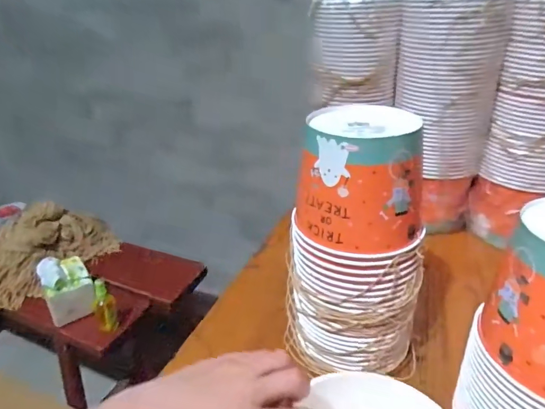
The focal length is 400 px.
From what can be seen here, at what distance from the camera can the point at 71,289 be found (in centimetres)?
91.6

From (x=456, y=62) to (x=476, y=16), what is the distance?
2.79 inches

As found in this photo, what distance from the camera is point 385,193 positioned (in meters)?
0.42

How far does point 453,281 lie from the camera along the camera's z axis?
68.7cm

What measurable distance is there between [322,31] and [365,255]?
459 mm

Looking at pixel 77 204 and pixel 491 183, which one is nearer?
pixel 491 183

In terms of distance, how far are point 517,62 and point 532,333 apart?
488 millimetres

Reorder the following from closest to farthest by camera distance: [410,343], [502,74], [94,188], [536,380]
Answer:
[536,380], [410,343], [502,74], [94,188]

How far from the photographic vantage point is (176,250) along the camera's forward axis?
130.8cm

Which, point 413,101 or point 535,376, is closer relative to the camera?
point 535,376

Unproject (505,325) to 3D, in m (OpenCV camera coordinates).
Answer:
(0.218, 0.112, 0.375)

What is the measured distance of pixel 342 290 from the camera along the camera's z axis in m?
0.49

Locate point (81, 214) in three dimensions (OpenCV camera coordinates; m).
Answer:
(-0.539, 0.027, 1.129)

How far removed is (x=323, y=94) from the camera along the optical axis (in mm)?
762

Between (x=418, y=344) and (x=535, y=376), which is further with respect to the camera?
(x=418, y=344)

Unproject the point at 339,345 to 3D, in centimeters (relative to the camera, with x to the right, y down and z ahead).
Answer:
(8.6, 18.0, 51.6)

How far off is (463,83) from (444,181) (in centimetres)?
17.6

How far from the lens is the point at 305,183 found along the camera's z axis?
465 millimetres

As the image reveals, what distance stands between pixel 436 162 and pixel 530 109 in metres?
0.17

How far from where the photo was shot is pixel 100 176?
110.3cm

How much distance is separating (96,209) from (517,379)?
3.549 ft

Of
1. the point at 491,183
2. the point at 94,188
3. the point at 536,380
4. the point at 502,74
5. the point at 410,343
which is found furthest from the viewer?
the point at 94,188

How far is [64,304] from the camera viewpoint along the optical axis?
90.9cm
